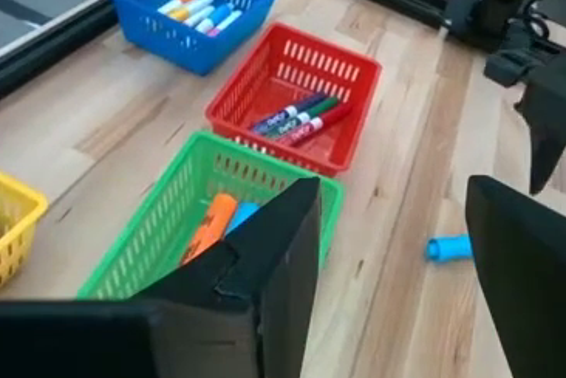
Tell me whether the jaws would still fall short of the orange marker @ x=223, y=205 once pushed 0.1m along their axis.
Yes
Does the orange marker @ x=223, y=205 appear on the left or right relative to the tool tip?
For the orange marker @ x=223, y=205, it's left.
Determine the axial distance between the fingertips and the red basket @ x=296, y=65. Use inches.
The red basket @ x=296, y=65: 15.1in.
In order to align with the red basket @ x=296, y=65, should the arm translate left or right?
The red basket @ x=296, y=65? left.
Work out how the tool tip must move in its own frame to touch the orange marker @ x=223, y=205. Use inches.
Move the gripper 4.0in left, 5.0in down and 8.5in forward.
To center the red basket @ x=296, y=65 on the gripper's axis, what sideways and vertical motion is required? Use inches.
The alignment correction needed for the red basket @ x=296, y=65 in gripper coordinates is 2.6in left and 2.7in down.
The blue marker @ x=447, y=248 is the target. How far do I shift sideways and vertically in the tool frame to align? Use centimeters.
To center the blue marker @ x=447, y=248 on the tool axis, the gripper moves 6.4cm right and 17.8cm down.
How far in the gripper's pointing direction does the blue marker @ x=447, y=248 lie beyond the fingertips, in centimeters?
I'd say 23.9cm.
